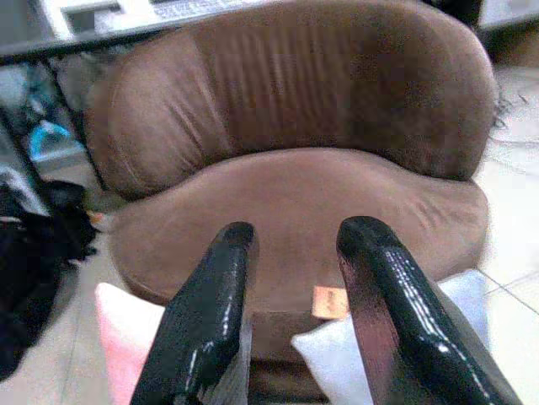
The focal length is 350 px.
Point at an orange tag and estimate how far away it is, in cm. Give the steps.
Position in the image: (330, 301)
Opposite edges: (329, 319), (332, 288)
Apparent size = √((332 - 329)² + (319 - 288)²) = 31 px
Actual size ≈ 4.3 cm
Distance = focal length · actual size / apparent size = 350 · 4.3 / 31 = 48.5 cm
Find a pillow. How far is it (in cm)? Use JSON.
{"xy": [128, 320], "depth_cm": 51.9}
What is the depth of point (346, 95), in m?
0.830
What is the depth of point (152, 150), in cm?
77.4
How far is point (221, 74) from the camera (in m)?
0.862
